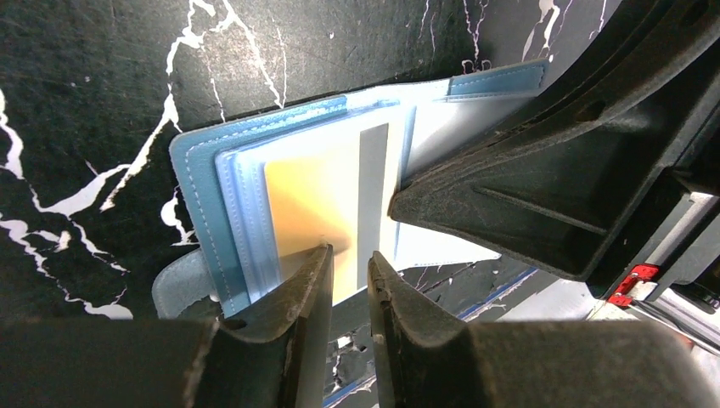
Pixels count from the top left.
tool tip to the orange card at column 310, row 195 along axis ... 0.8 centimeters
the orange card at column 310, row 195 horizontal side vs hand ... left
